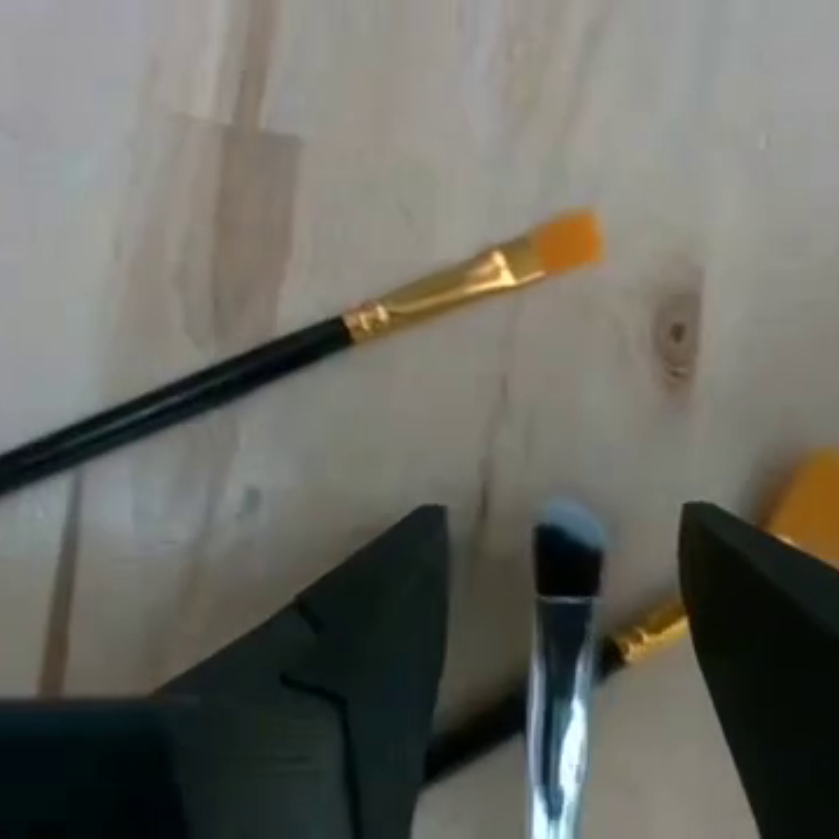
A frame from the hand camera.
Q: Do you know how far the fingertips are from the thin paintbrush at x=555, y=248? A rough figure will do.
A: The thin paintbrush at x=555, y=248 sits 2in from the gripper's fingertips.
